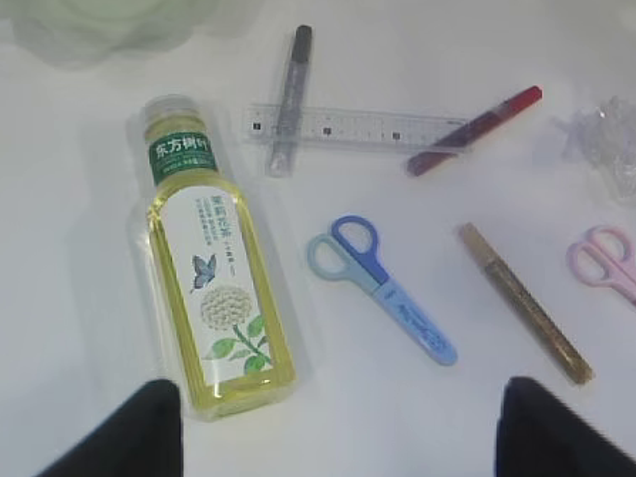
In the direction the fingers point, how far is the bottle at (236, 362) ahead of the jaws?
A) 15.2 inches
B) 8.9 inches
B)
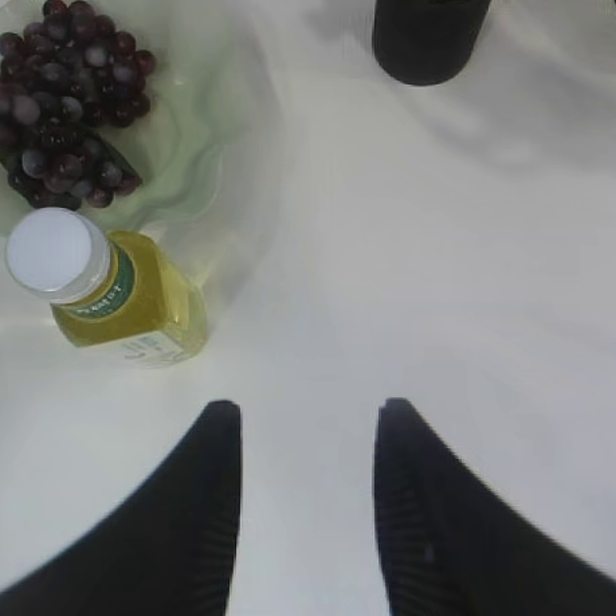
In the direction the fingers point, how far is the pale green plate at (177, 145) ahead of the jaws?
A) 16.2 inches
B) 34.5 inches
A)
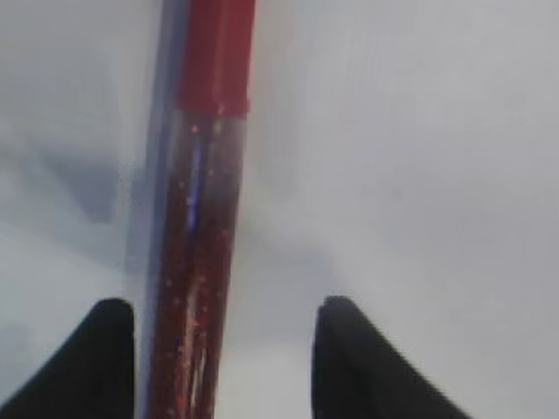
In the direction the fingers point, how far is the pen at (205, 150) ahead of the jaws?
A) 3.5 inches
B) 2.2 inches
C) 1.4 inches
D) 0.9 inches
D)
